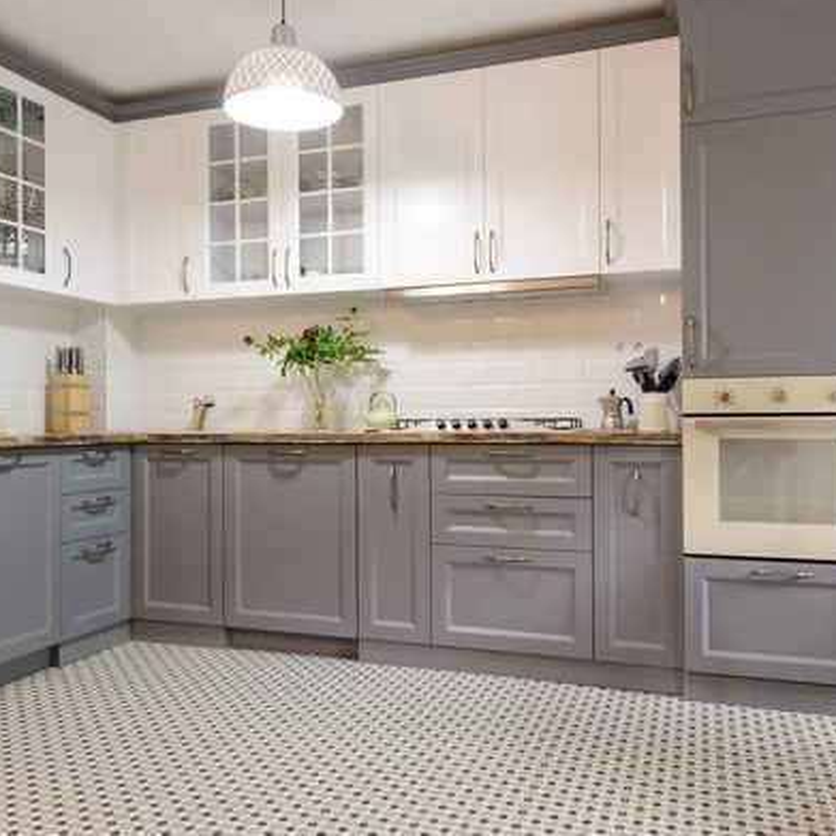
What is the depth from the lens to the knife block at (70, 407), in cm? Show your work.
Edges: (67, 373), (67, 434)
Real size across the line of sight ≈ 28.3 cm
Size in pixels = 434 - 373 = 61 px
Focal length ≈ 890 px
Distance = focal length * real size / size in pixels = 890 * 28.3 / 61 = 412.9 cm
